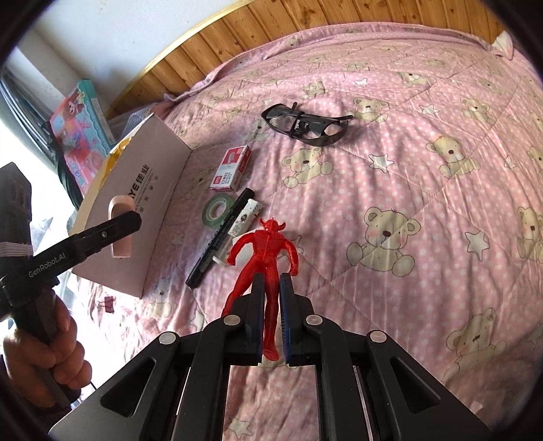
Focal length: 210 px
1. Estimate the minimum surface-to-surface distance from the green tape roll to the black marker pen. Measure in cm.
1 centimetre
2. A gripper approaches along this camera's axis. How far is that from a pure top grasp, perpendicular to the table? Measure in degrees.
39 deg
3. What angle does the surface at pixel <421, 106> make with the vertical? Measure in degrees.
90 deg
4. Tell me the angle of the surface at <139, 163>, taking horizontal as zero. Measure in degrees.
88 deg
